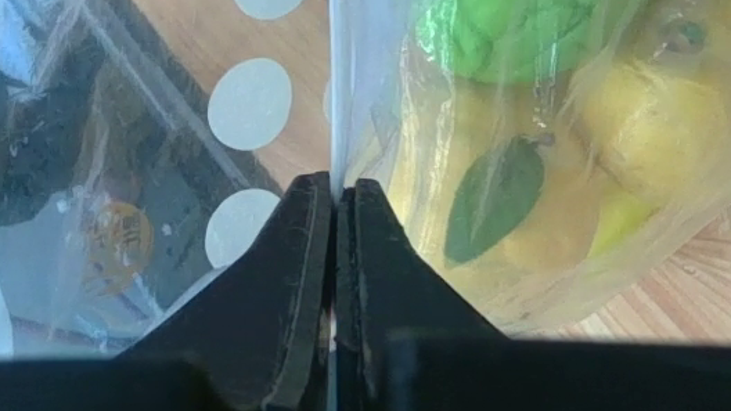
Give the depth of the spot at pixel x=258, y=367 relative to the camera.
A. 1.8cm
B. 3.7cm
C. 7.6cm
C
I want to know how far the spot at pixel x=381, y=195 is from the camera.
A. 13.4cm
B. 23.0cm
A
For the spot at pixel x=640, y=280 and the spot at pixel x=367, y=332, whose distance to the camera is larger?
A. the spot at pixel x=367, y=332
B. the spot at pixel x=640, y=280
B
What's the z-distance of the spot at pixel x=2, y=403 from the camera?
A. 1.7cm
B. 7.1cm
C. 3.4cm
C
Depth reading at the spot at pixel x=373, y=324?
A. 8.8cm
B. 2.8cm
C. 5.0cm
A
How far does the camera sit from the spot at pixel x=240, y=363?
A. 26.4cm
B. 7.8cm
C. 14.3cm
B
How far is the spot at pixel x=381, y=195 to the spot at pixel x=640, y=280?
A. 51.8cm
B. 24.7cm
B
